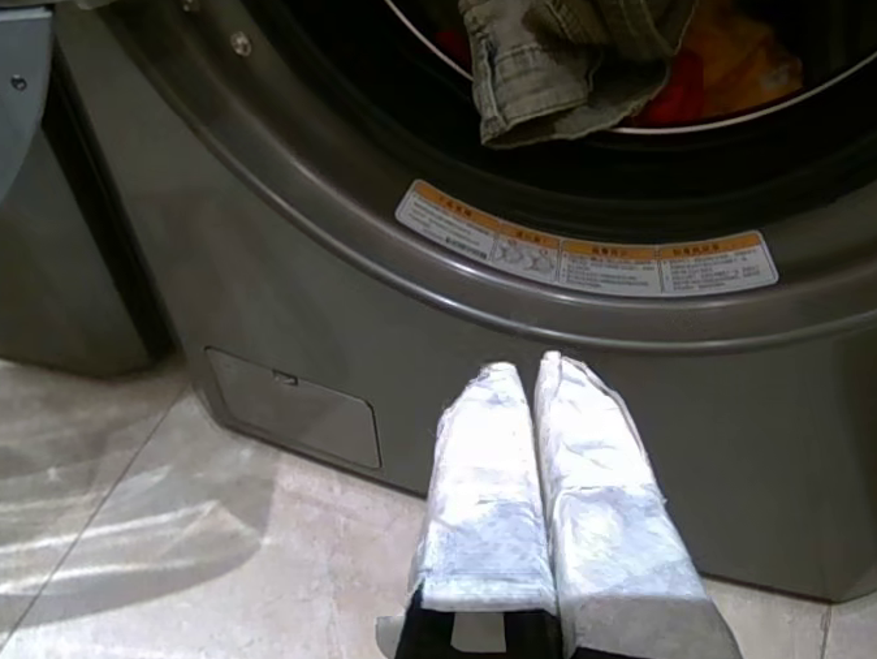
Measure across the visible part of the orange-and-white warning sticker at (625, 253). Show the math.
Real span ≈ 23.9 cm
Edges: (397, 219), (777, 277)
Apparent span = √((777 − 397)² + (277 − 219)²) = 384 px
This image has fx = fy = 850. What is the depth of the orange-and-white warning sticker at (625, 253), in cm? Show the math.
Distance = focal length × real span / apparent span = 850 × 23.9 / 384 = 52.9 cm
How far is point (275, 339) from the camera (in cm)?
67.2
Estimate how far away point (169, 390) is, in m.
0.877
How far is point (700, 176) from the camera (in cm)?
49.7
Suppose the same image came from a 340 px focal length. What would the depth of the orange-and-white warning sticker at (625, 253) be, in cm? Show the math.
Distance = focal length × real span / apparent span = 340 × 23.9 / 384 = 21.2 cm
